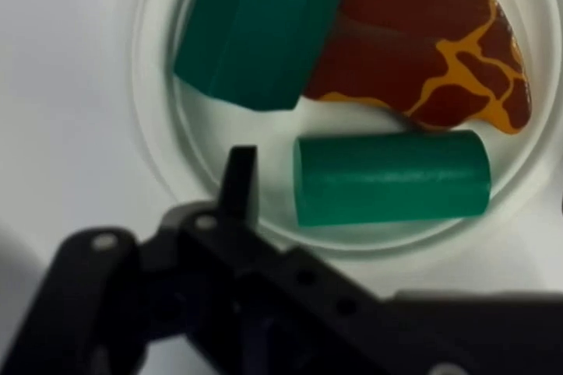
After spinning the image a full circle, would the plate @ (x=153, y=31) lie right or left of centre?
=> left
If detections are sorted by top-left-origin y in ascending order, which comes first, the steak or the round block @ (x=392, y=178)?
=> the steak
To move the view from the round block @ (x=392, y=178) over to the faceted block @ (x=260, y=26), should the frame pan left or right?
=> left
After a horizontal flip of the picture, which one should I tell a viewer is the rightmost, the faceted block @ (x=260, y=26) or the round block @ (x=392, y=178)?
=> the faceted block
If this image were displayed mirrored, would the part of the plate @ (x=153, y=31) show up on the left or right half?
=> right
